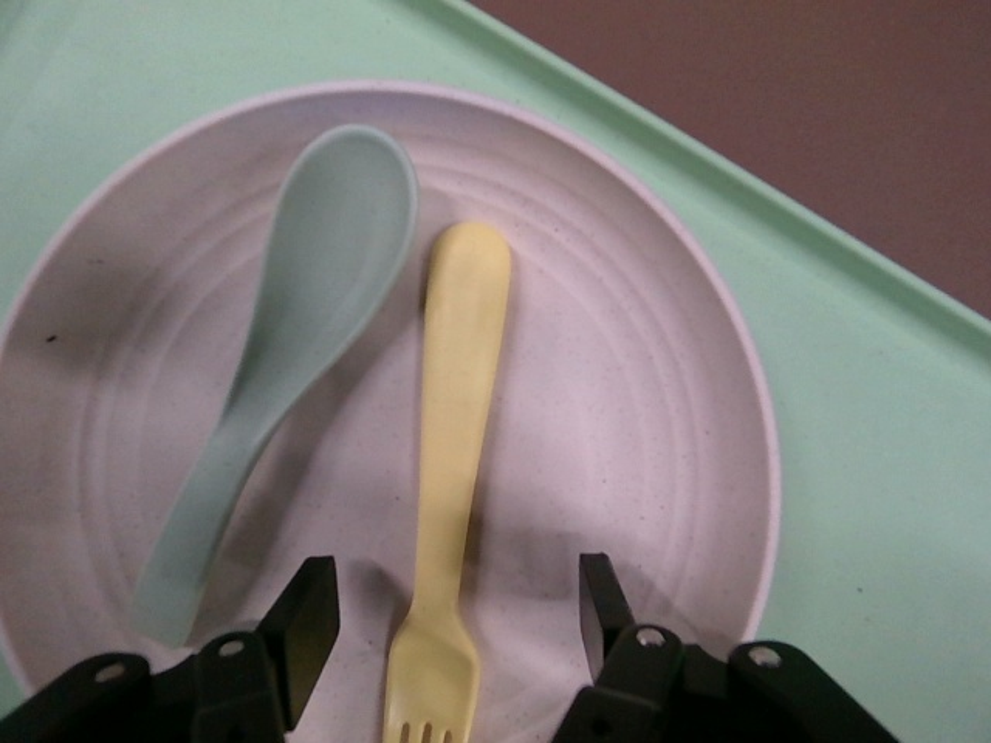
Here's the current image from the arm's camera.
Q: camera to the fork at (452,466) distance pls
Report lengths in centimeters.
A: 16 centimeters
Q: my fingertips and the spoon at (287,356): how far apart in centimeters?
A: 8 centimeters
Q: how much do we translate the arm in the plane normal to the approach direction to target the fork at (452,466)
Report lengths in centimeters.
A: left 0 centimeters / up 4 centimeters
